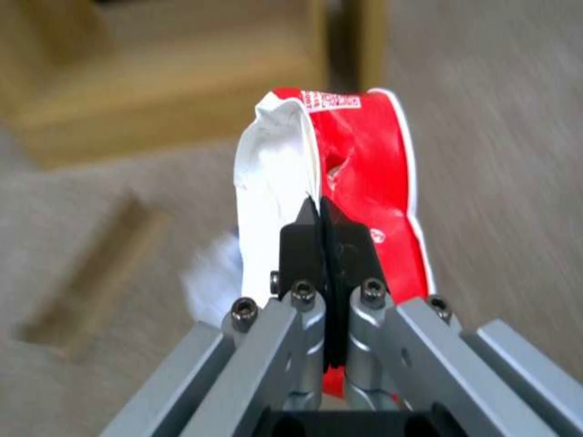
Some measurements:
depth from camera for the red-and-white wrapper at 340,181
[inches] About 6.4 inches.
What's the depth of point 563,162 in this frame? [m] About 0.457 meters.
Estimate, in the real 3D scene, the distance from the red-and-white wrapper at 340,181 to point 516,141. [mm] About 491 millimeters.
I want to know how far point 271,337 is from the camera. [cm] About 7.5 centimeters.
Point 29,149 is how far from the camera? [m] About 0.574 meters.
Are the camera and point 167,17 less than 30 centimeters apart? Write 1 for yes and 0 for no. 0
